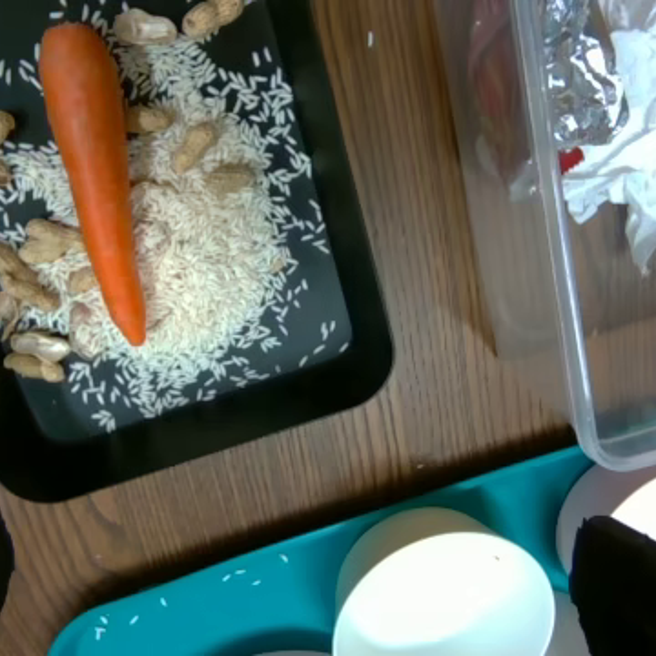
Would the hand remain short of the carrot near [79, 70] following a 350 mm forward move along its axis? No
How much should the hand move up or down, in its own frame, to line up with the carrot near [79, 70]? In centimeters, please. It's 6.2 cm up.
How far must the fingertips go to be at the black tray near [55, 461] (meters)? Around 0.226 m, I'd say.
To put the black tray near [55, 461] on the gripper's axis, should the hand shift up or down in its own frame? It's down.
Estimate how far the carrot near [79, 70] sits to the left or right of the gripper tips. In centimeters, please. I'd say 8.3 cm to the left.
